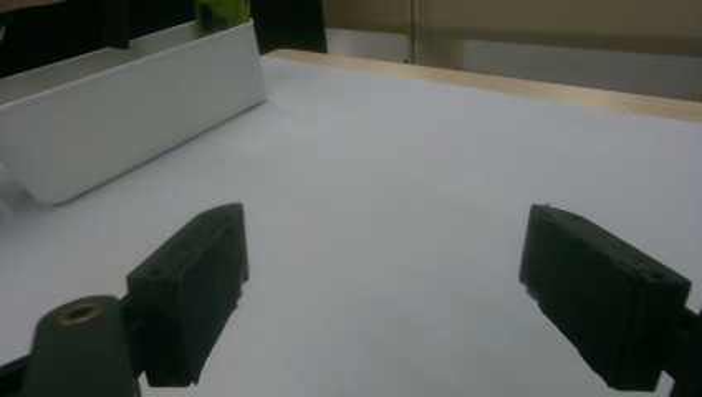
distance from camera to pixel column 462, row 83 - 19.0 in
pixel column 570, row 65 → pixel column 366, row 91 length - 66.7 in
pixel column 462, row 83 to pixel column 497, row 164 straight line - 8.9 in
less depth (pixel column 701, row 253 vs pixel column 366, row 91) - pixel column 701, row 253
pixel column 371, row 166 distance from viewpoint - 12.5 in
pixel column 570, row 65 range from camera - 66.9 in
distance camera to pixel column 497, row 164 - 11.7 in
